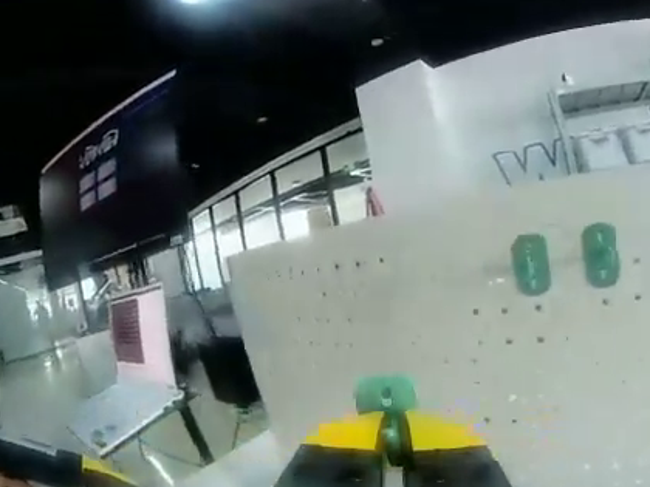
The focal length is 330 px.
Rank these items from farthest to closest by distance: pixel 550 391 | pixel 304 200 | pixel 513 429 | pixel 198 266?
pixel 198 266 > pixel 304 200 > pixel 513 429 > pixel 550 391

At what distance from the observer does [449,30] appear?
2.097 meters

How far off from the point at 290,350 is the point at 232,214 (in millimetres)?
5819

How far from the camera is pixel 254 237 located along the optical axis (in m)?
5.533

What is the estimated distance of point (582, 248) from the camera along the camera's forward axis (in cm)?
16.8

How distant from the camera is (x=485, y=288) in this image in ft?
0.722

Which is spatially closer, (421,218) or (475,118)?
(421,218)

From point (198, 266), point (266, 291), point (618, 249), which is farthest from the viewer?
point (198, 266)

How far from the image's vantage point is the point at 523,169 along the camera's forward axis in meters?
2.205

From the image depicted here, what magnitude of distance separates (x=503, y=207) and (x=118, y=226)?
2.238ft

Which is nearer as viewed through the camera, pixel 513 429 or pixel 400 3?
pixel 513 429

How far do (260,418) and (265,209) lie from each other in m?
3.544

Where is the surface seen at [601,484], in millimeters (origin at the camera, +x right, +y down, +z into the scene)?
(231, 218, 149)

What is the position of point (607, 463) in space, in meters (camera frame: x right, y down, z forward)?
(0.226, 0.188, 0.149)

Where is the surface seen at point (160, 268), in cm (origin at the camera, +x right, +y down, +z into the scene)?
(-271.1, 36.2, 485.5)

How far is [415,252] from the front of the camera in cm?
25.7

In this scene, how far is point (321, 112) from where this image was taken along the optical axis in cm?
359.8

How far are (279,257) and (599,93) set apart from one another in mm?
2248

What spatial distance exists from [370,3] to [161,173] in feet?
6.916

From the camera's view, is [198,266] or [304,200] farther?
[198,266]

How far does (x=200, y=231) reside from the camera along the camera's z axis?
6758mm

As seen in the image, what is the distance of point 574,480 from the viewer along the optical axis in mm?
168

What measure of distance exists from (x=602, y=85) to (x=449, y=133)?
1373 millimetres
